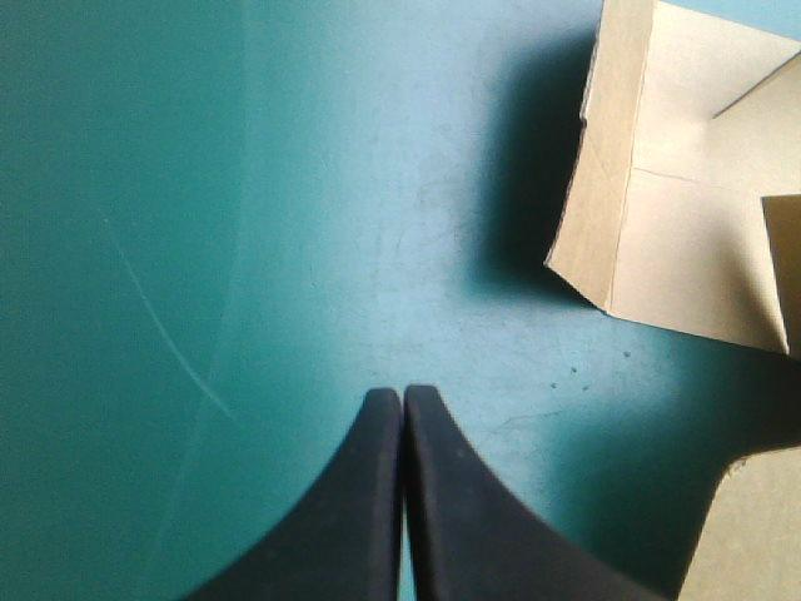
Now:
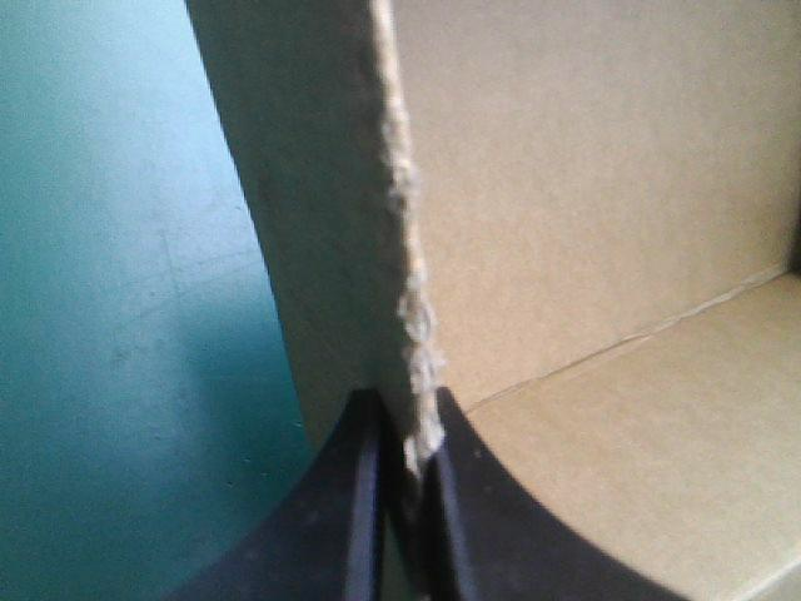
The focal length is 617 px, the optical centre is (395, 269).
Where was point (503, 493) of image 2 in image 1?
on the gripper
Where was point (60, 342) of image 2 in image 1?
[459, 221]
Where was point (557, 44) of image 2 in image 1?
out of view
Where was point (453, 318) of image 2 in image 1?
out of view
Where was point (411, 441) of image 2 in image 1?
moved
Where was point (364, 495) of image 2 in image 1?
on the gripper
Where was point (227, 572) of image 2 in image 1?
on the gripper
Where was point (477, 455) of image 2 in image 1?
on the gripper
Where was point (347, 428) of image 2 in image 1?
on the gripper
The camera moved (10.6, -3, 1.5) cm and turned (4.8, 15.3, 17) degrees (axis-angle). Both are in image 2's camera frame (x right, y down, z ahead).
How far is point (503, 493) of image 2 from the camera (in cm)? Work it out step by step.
Match in image 1: it moves with the camera, so can't triangulate
Depth by eye ≈ 7.9 cm
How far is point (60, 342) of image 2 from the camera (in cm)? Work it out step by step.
Match in image 1: (459, 221)
Lens distortion: small
Without the rotation = (459, 221) rotated by (-4.8, -15.3, -17) degrees = (286, 280)
Parallax in x = 286 - 60 = 226 px
Pixels from centre = 286 - 395 = -109 px
Depth = (focal length × move right - pixels from centre × move ahead) / parallax = (617 × 10.6 - (-109) × 1.5) / 226 = (6540.2 - (-163.5)) / 226 = 6703.7 / 226 = 29.7 cm
